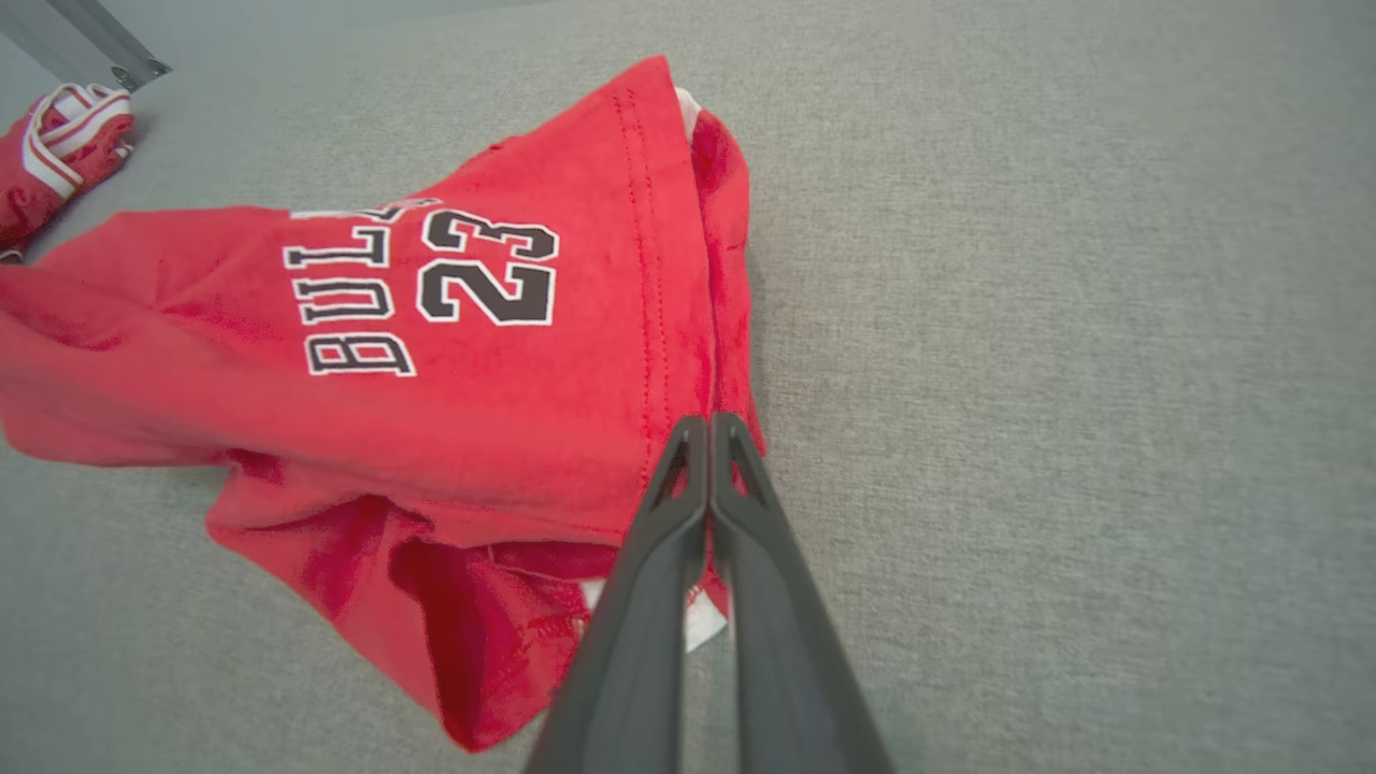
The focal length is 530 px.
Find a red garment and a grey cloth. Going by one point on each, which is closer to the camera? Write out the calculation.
Red garment: pixel (436, 356), depth ≈ 12.5 cm
Grey cloth: pixel (1062, 175), depth ≈ 19.4 cm
Depths: 12.5 < 19.4
Answer: red garment
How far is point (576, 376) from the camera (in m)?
0.12
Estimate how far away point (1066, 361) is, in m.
0.16
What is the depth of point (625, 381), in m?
0.12
